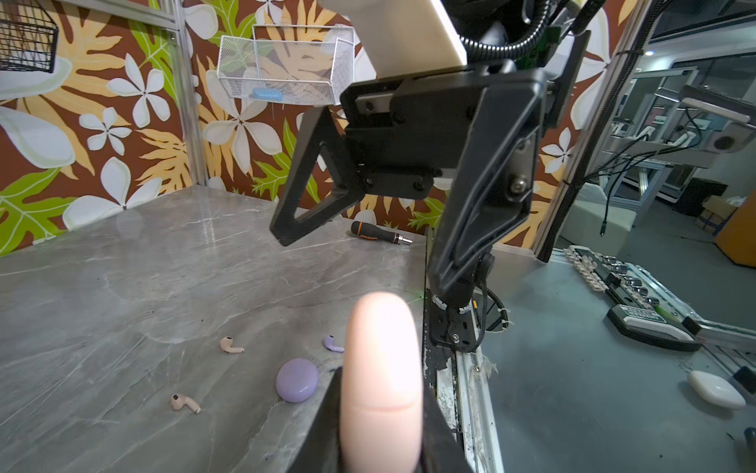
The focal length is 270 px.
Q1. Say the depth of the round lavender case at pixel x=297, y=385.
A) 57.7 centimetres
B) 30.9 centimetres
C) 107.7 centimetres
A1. B

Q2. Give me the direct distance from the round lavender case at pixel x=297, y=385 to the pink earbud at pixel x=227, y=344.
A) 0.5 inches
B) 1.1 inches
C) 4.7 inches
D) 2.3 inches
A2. C

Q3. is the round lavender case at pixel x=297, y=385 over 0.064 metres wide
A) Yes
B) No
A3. B

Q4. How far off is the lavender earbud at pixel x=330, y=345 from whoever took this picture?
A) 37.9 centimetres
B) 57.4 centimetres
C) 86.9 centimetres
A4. A

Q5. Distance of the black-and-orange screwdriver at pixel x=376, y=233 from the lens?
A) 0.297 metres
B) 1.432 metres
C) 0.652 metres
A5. C

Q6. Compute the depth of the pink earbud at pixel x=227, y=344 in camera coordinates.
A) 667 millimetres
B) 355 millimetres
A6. B

